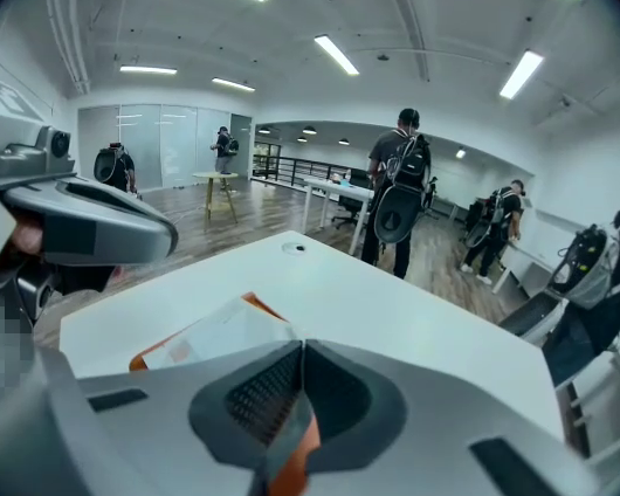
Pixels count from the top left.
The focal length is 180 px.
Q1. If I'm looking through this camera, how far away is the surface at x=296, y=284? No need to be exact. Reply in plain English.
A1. From where the picture was taken, the surface at x=296, y=284 is about 0.33 m away.

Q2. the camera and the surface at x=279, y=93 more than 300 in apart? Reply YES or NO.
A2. NO

